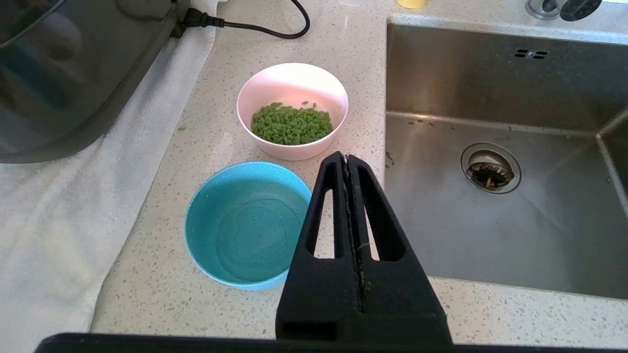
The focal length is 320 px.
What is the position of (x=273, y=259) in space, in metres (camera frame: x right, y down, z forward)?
(-0.040, 0.077, 0.297)

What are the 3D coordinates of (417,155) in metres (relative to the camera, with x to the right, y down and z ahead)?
(0.165, -0.036, 0.516)

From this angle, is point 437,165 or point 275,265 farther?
point 437,165

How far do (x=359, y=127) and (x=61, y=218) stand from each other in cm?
33.0

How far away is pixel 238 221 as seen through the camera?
315mm

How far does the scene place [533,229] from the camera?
0.454 metres

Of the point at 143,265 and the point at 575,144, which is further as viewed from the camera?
the point at 575,144

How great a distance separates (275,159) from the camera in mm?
350

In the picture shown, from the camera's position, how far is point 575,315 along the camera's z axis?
28.8 cm

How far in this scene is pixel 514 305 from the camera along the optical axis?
11.51 inches

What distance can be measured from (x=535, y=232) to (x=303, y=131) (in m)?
0.366

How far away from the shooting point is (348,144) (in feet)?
1.140

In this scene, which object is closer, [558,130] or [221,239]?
[221,239]

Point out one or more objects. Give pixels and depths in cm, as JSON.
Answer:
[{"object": "steel sink", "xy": [490, 97], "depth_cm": 49.5}, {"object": "white cloth", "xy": [59, 220], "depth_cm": 32.4}]

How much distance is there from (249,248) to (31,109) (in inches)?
8.39

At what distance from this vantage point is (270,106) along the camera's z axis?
0.380m

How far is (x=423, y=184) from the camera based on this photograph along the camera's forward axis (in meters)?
0.491

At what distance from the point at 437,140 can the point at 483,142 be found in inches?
2.93
